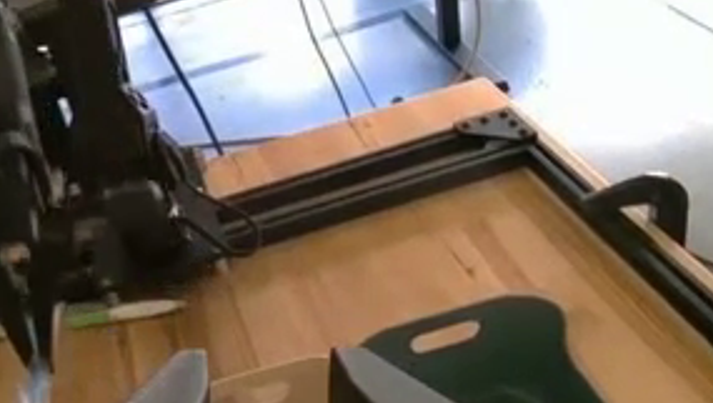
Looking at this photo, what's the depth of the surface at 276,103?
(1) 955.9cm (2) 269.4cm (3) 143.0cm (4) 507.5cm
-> (2) 269.4cm
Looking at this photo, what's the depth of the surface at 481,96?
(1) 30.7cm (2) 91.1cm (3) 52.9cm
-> (2) 91.1cm
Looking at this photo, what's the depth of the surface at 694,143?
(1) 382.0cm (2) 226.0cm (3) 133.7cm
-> (2) 226.0cm
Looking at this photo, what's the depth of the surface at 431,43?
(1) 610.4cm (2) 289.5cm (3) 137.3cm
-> (2) 289.5cm
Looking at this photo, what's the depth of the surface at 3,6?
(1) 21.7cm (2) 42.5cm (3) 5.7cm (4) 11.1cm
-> (2) 42.5cm
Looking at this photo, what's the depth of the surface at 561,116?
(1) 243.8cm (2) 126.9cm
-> (1) 243.8cm
